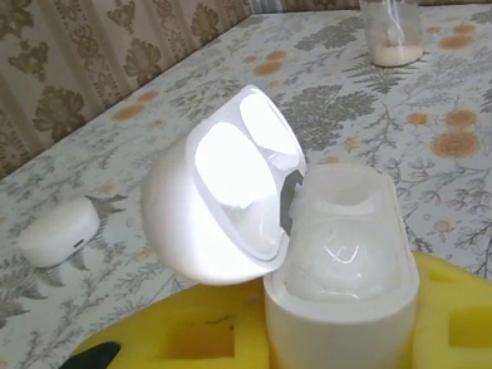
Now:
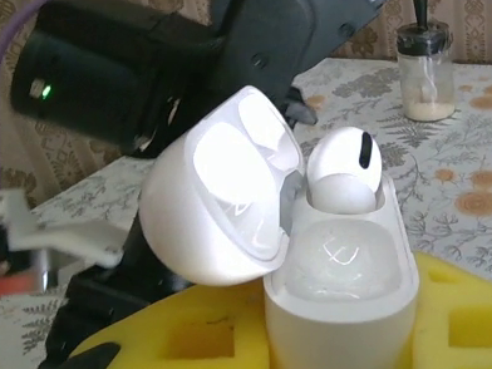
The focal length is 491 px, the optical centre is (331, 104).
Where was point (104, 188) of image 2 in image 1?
[53, 168]
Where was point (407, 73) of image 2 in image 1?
[371, 20]
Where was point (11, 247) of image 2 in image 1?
out of view
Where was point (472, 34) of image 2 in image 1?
out of view
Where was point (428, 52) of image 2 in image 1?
out of view
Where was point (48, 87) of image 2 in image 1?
out of view
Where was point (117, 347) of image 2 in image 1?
on the gripper
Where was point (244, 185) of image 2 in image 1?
on the gripper
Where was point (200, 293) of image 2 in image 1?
on the gripper
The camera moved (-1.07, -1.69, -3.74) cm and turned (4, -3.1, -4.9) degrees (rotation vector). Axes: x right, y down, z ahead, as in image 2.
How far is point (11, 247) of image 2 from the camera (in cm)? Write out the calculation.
In image 1: out of view, so can't triangulate
Depth by eye ≈ 23.1 cm
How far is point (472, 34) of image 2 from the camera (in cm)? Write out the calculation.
In image 1: out of view, so can't triangulate
Depth by eye ≈ 79.2 cm
